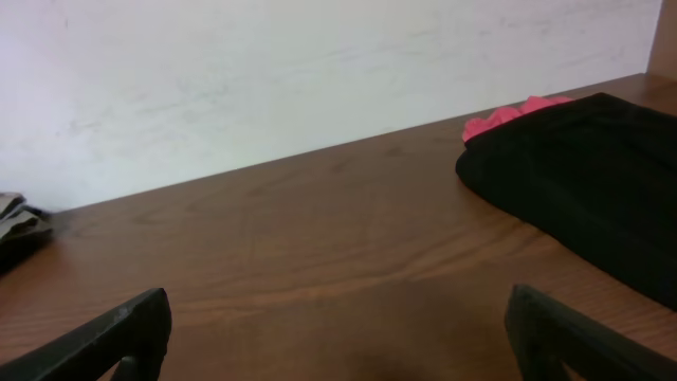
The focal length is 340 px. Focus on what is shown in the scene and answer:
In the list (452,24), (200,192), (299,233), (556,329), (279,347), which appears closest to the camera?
(556,329)

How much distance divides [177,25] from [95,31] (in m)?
0.120

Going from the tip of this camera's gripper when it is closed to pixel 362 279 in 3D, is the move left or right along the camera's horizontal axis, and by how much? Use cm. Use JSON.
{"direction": "right", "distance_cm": 2.6}

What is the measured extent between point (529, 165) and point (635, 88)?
307 millimetres

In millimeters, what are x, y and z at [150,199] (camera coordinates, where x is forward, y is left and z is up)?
(599, 324, -18)

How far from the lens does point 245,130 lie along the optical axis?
0.581 meters

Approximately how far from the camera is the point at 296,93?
1.818 feet

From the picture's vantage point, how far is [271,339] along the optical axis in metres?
0.295

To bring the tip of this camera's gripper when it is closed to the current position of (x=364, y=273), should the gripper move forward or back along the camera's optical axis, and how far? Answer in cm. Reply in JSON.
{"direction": "forward", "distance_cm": 24.2}

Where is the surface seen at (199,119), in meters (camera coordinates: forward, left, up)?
(0.567, 0.225, 0.116)

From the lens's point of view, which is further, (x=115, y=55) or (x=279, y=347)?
(x=115, y=55)

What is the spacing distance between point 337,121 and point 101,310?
0.416 m

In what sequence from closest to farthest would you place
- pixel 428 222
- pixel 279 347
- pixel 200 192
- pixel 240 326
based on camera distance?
pixel 279 347 → pixel 240 326 → pixel 428 222 → pixel 200 192

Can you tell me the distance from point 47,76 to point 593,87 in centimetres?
87.0

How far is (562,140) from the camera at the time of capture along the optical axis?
1.324 feet

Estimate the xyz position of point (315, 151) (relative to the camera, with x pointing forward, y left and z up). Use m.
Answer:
(0.608, 0.035, 0.066)

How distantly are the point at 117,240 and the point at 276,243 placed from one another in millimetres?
267

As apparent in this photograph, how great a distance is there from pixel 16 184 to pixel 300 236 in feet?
1.886

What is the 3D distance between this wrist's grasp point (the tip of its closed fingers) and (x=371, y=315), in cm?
21.3

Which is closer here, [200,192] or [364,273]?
[364,273]

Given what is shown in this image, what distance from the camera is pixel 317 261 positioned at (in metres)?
0.366

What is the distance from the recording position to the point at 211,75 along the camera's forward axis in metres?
0.535

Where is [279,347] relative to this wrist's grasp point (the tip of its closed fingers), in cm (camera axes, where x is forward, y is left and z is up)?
(19.1, 4.6, -9.8)

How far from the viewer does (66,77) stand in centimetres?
52.7

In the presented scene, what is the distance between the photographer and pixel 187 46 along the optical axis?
0.512m

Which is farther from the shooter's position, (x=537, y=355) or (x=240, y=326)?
(x=240, y=326)

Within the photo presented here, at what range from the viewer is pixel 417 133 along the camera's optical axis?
569mm
